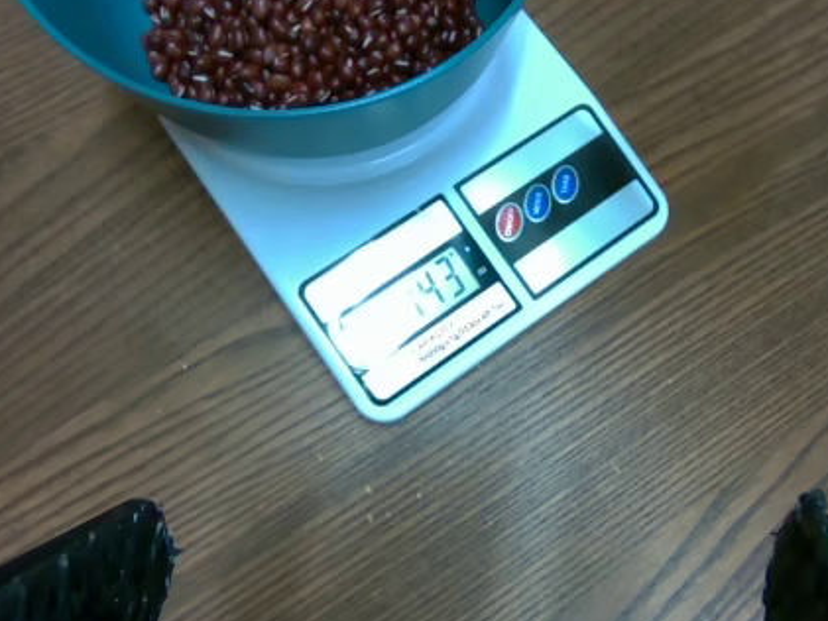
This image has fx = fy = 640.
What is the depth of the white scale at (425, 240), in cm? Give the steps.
True span ≈ 14.9 cm
Edges: (270, 280), (570, 71)
Span in pixels = √((570 - 270)² + (280 - 71)²) = 366 px
Distance from the camera = focal length × true span / span in pixels = 640 × 14.9 / 366 = 26.1 cm
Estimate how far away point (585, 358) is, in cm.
26.3
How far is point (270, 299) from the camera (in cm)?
25.9
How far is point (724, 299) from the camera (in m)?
0.27
